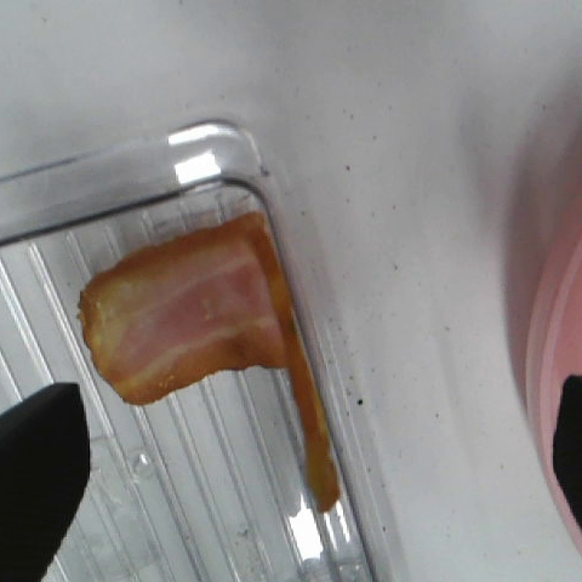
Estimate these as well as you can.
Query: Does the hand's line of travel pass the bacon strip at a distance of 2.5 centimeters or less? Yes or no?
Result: no
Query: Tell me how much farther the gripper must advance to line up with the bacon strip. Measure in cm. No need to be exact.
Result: roughly 6 centimeters
